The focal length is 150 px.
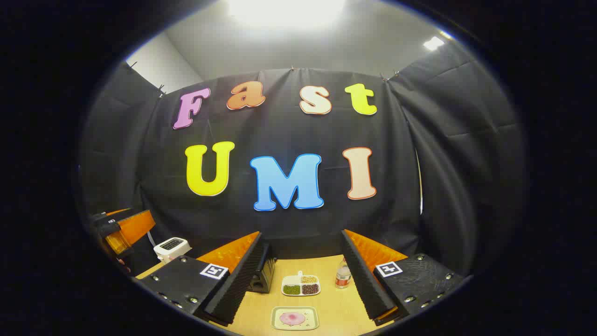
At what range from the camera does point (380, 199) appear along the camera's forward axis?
0.685m

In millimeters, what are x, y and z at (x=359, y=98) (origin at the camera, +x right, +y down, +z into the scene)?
(353, -480, 725)

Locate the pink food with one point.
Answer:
[293,318]

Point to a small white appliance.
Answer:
[172,247]

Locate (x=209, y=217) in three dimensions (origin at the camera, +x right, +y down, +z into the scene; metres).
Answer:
(-0.491, 0.286, 0.671)

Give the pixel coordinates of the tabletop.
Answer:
[336, 310]

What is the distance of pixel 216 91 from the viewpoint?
72.3cm

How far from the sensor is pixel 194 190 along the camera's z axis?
2.204 ft

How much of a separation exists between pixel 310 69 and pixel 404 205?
108.4 cm

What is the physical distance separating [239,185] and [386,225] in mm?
819

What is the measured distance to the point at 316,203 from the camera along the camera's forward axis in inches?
26.97

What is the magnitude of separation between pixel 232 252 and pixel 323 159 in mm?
645

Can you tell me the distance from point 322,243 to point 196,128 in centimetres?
102.4

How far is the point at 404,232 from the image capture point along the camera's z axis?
2.053 feet

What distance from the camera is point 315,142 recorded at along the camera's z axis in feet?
2.315

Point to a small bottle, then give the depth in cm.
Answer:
(342, 276), 38.8 cm

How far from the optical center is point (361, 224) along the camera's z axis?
2.234 feet

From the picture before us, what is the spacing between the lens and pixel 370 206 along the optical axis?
68.6 cm
